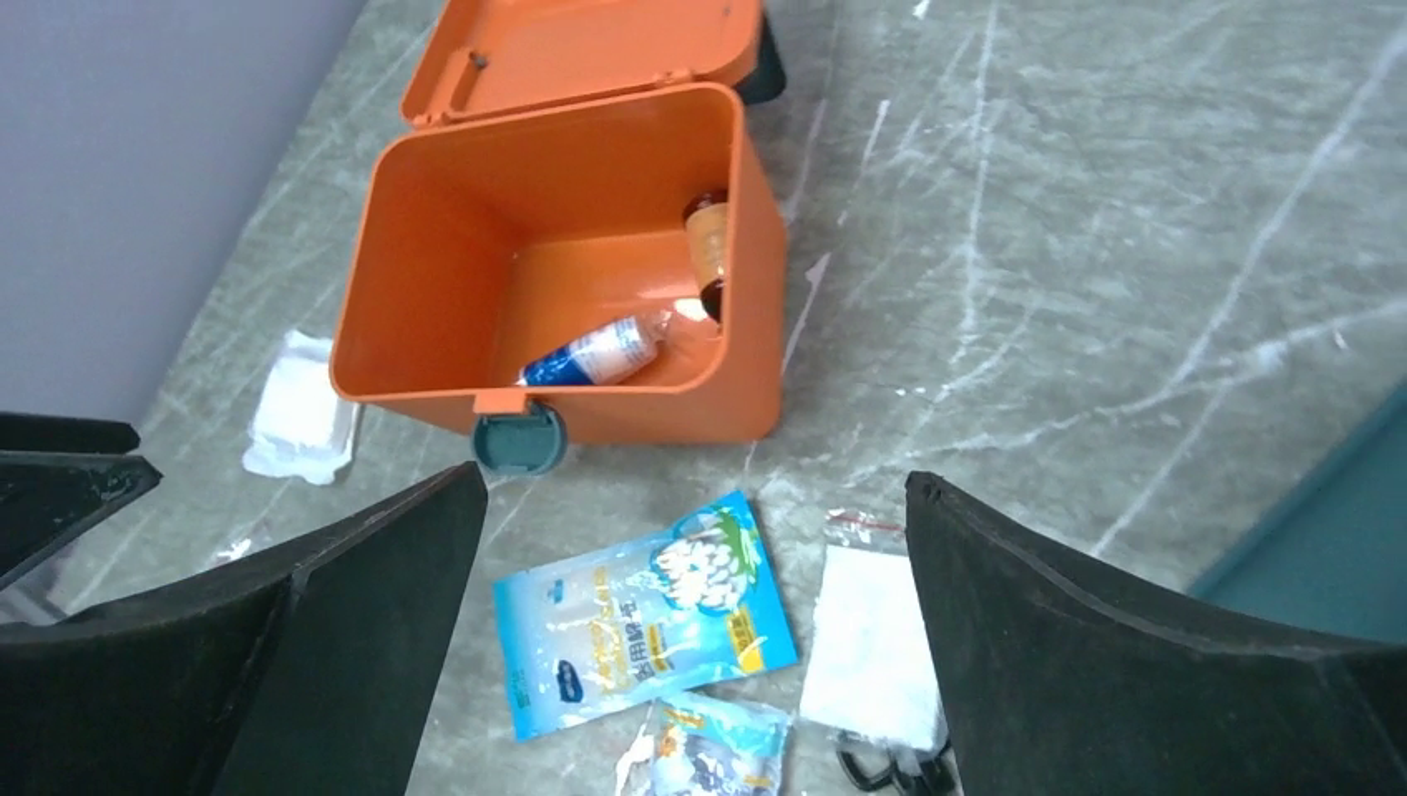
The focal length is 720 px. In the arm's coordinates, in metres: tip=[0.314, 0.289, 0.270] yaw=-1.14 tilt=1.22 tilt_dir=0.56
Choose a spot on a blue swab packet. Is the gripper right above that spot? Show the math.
Blue swab packet: at (647, 616)
Spot straight below the gripper: (872, 579)
Offset right in the image ≈ -0.121 m
Offset up in the image ≈ -0.018 m
Image right, in the arm's axes = (cos(yaw), sin(yaw)) = (cos(-1.14), sin(-1.14)) = (0.418, -0.909)
Image up, in the arm's axes = (-sin(yaw), cos(yaw)) = (0.909, 0.418)
Move = offset right * image right + offset up * image up = -0.121 * (0.418, -0.909) + (-0.018) * (0.909, 0.418) = (-0.067, 0.102) m
New position = tip + move = (0.314, 0.289) + (-0.067, 0.102) = (0.247, 0.391) m
Length of the move = sqrt((-0.067)^2 + 0.102^2) = 0.122 m
Lined up (within 0.02 m)? 0.122 >= 0.02, so no
